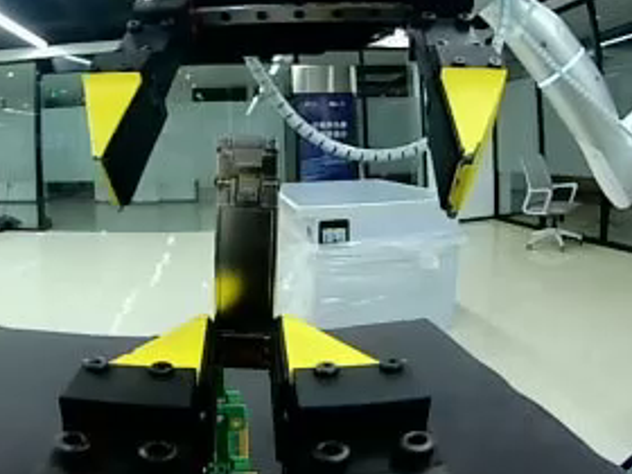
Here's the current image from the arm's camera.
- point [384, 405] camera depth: 0.078 m
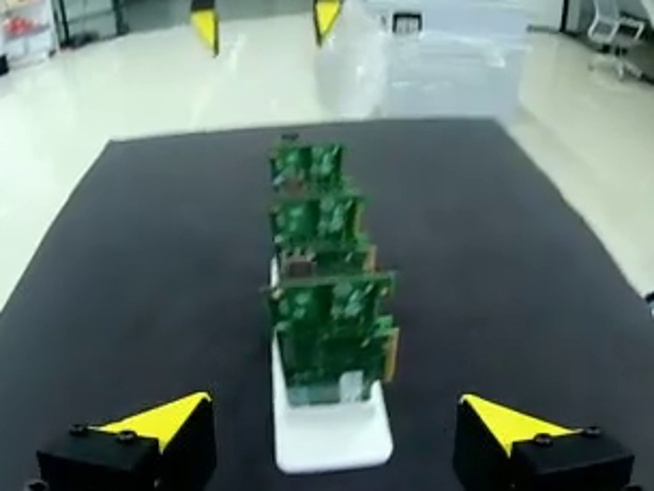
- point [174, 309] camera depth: 0.411 m
